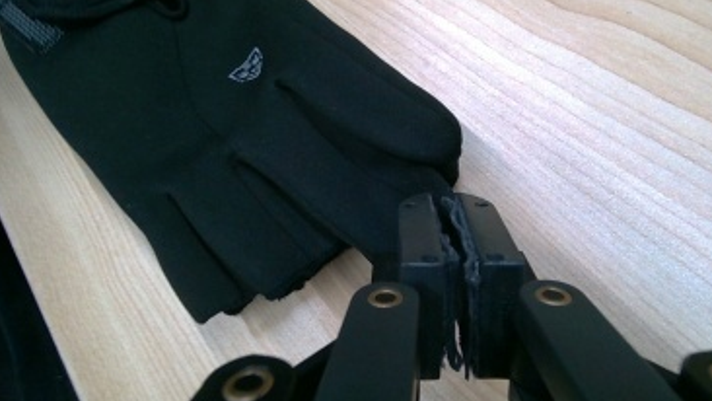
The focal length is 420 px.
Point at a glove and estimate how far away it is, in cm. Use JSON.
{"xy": [255, 137], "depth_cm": 15.0}
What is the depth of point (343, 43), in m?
0.16
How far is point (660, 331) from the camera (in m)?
0.12
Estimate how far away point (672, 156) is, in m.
0.13
